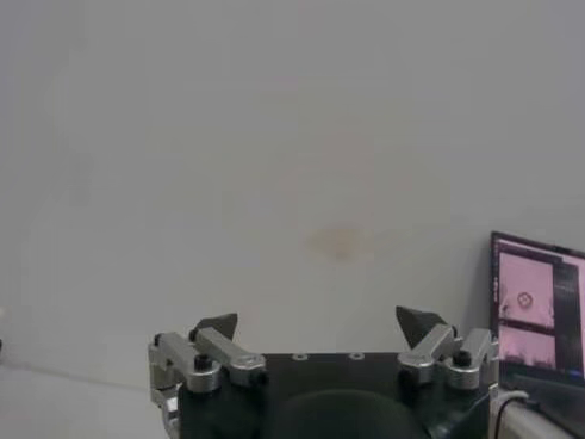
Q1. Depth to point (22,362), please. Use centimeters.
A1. About 66.1 centimeters

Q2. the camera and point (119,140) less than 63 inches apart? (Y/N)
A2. Y

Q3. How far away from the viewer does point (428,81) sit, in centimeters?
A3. About 73.5 centimeters

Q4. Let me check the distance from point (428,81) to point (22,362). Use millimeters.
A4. About 872 millimeters

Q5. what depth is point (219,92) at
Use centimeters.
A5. About 70.2 centimeters

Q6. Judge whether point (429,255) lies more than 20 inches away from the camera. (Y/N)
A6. Y

